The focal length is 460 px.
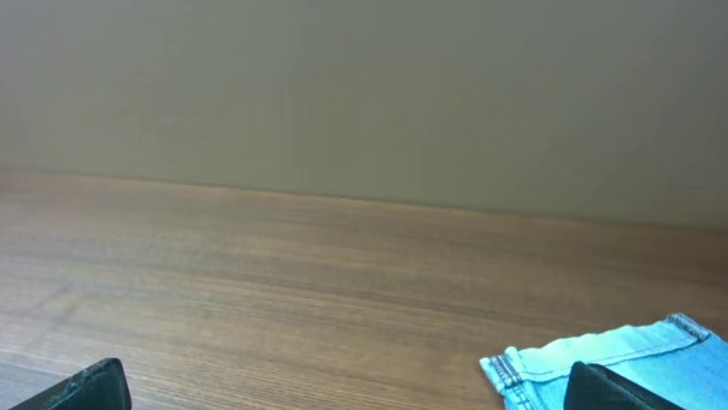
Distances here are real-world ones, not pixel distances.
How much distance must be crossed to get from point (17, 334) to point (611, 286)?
1.828ft

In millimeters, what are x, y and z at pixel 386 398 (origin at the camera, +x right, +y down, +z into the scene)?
(16, 140, 329)

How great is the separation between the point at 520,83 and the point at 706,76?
7.62 inches

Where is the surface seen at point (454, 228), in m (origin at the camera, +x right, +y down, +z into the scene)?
(0.112, 0.030, 0.571)

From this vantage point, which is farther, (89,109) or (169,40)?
(89,109)

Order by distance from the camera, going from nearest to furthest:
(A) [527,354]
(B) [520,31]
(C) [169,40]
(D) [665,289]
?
(A) [527,354] < (D) [665,289] < (B) [520,31] < (C) [169,40]

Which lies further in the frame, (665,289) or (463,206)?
(463,206)

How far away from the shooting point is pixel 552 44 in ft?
1.70

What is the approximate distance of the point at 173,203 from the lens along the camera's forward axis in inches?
25.30

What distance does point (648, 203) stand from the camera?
1.881 feet

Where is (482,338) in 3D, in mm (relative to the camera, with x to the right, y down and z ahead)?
(100, 114, 387)

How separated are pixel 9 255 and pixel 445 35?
1.850 ft

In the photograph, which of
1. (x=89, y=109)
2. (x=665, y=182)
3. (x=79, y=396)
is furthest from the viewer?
(x=89, y=109)

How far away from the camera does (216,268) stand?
48.7cm

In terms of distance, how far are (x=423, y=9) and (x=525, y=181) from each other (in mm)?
248

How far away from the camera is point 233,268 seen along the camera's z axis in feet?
1.60

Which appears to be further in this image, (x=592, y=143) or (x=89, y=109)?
(x=89, y=109)

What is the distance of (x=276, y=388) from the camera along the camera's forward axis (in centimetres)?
33.6

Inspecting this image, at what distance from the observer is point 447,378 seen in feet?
1.14

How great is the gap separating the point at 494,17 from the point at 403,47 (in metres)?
0.11

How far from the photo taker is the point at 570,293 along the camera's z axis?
44.6cm

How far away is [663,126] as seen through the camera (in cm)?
53.1

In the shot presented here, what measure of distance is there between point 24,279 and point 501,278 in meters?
0.50
